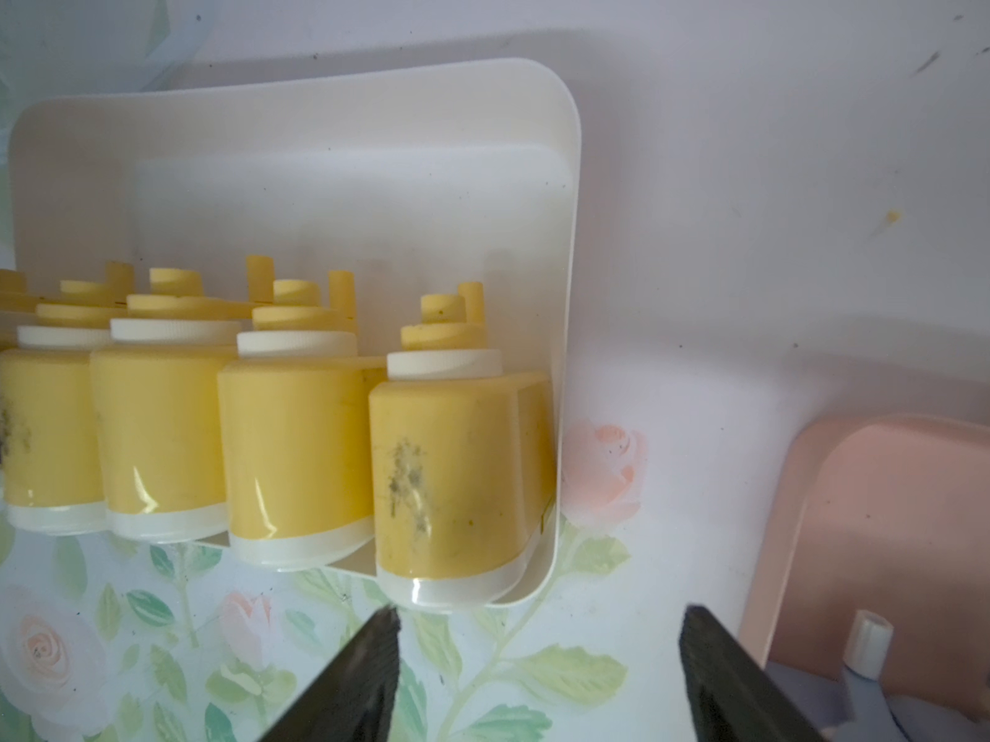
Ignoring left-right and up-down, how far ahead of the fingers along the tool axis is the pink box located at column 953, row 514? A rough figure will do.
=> 6 cm
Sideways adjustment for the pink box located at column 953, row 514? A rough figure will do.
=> 16 cm right
